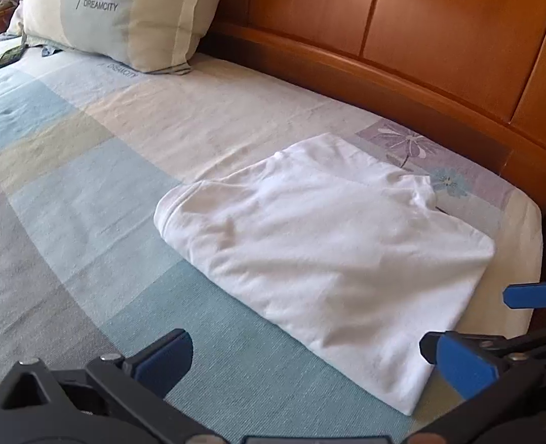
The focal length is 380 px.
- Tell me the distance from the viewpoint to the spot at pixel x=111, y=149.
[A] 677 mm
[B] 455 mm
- B
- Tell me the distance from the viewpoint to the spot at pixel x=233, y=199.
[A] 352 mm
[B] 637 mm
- A
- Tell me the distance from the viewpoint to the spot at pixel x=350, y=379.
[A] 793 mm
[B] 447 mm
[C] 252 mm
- C
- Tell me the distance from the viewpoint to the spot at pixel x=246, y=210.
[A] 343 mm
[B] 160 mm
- A
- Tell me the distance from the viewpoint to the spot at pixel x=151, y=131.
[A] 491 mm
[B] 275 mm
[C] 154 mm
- A
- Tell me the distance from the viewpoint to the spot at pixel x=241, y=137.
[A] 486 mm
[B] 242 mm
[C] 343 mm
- A
